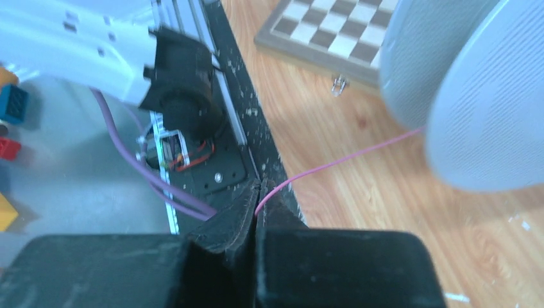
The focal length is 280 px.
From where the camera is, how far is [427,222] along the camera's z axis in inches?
11.84

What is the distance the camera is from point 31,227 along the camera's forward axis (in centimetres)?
40.5

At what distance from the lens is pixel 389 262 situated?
0.102 feet

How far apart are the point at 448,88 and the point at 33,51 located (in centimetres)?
28.9

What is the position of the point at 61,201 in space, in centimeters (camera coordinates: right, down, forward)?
(-31.2, 7.4, 40.9)

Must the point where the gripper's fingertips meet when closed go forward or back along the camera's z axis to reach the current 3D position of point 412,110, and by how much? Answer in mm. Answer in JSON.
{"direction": "forward", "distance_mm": 69}

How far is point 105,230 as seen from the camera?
37.7 cm

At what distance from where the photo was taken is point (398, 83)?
0.20m

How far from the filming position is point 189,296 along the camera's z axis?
40mm

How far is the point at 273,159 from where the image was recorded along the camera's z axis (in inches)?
14.98

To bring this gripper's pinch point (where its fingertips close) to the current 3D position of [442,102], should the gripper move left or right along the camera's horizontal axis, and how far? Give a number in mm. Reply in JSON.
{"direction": "right", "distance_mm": 95}

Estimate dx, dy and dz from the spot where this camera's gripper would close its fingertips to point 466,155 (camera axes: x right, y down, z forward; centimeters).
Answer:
(12.7, -1.6, 1.8)

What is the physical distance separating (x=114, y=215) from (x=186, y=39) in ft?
0.86

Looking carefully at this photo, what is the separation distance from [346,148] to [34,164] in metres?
0.49

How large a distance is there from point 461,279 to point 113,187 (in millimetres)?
447

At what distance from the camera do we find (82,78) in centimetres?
24.1

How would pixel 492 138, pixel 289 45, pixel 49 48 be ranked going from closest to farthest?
pixel 492 138, pixel 49 48, pixel 289 45

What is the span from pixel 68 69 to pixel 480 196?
42.4cm

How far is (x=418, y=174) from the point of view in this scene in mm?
320

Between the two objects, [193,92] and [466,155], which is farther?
[193,92]

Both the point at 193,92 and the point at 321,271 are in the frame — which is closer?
the point at 321,271

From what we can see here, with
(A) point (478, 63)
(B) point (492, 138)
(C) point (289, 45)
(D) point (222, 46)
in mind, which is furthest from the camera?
(D) point (222, 46)

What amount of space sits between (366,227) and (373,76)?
188mm

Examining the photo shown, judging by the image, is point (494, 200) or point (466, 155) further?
point (494, 200)

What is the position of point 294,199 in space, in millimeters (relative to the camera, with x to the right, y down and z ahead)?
(32, 60, 353)

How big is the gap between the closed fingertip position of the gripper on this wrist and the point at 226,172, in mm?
219

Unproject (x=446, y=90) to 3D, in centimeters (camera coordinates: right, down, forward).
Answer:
(8.7, -3.1, 13.4)
